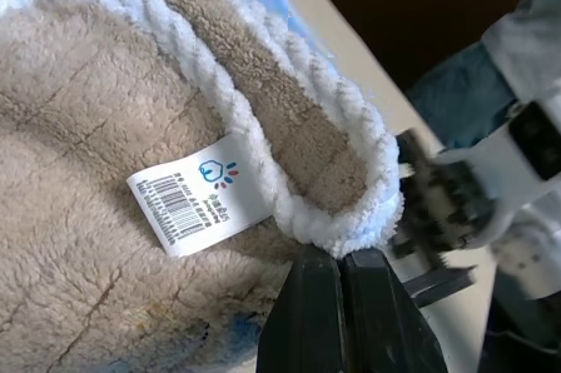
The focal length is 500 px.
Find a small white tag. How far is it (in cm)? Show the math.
Location: (200, 198)
Opposite edges: (148, 220), (252, 174)
Size in the image = √((252 - 148)² + (220 - 174)²) = 114 px
Physical size ≈ 4.0 cm
Distance from the camera = focal length × physical size / size in the image = 500 × 4.0 / 114 = 17.5 cm
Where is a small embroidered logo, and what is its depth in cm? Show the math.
Location: (217, 173)
Opposite edges: (202, 174), (237, 174)
Size in the image = 237 - 202 = 35 px
Physical size ≈ 1.3 cm
Distance from the camera = focal length × physical size / size in the image = 500 × 1.3 / 35 = 18.6 cm
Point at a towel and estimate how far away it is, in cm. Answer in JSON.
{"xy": [53, 344], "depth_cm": 16.0}
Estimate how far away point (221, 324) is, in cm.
17.0
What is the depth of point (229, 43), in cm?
17.2
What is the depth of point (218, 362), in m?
0.17
